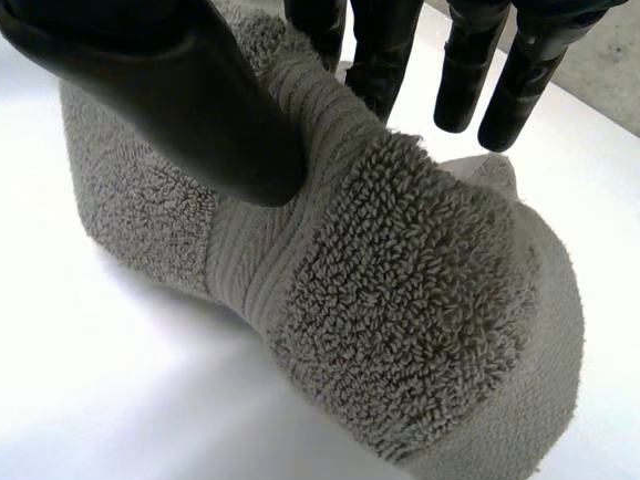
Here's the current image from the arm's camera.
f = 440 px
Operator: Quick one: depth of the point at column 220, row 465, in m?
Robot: 0.176 m
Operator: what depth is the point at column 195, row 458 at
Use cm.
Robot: 17.6 cm
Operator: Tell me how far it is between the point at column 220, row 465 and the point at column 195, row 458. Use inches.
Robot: 0.4 in
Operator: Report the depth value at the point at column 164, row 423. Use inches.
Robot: 7.2 in
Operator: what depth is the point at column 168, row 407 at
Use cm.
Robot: 18.6 cm
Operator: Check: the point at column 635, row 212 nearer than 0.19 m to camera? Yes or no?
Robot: no
